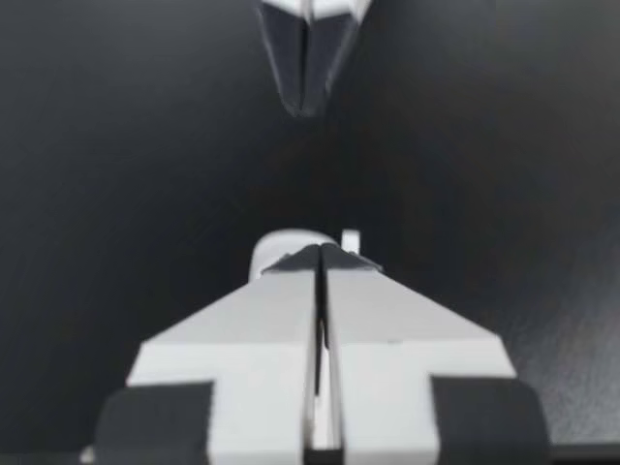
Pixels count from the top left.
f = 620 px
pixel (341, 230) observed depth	34.6 cm
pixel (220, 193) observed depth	35.2 cm
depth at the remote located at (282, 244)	31.4 cm
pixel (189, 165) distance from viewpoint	35.8 cm
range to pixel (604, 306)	33.5 cm
